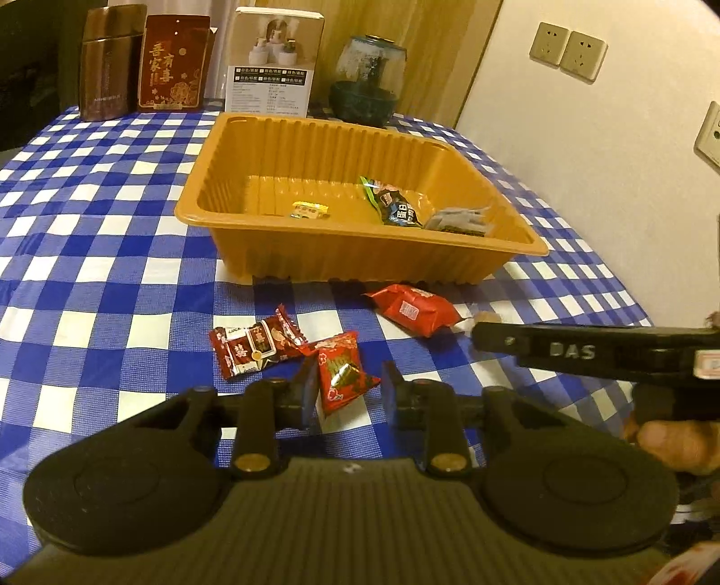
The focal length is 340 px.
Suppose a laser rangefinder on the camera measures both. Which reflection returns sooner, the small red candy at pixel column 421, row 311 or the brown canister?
The small red candy
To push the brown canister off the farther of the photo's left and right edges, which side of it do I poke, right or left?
Left
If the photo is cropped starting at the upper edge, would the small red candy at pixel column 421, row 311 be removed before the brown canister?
No
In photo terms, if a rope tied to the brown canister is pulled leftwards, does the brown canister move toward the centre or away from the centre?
Away from the centre
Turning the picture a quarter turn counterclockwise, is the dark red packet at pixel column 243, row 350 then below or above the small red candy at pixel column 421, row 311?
Below
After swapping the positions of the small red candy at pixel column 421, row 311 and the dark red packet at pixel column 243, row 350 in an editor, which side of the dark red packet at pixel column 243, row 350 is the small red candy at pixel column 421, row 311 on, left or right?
Left
